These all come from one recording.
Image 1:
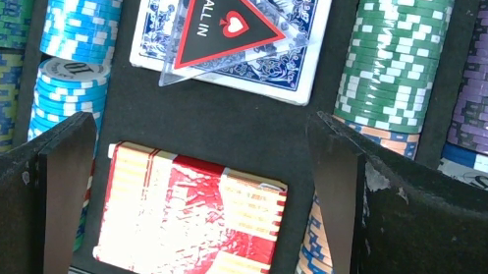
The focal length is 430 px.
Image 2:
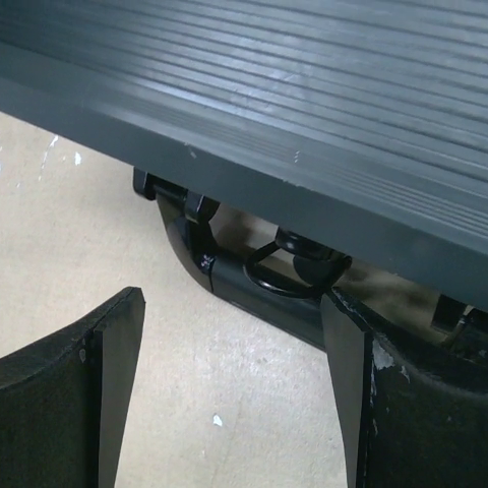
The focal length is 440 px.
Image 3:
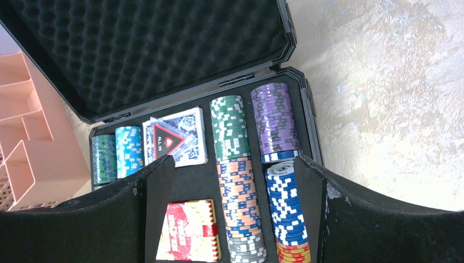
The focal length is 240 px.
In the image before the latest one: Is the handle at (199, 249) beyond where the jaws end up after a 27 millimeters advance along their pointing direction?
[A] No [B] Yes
[B] Yes
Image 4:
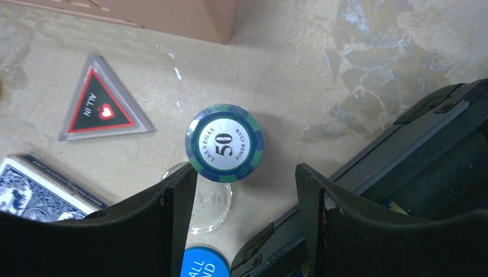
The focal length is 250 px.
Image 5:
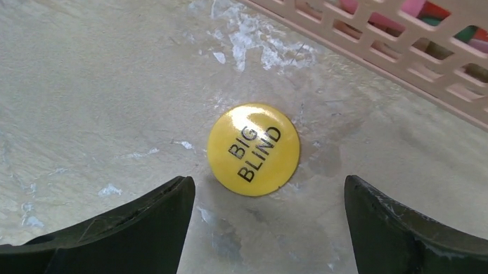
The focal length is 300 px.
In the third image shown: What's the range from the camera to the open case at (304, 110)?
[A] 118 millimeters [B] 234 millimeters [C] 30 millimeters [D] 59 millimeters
[B] 234 millimeters
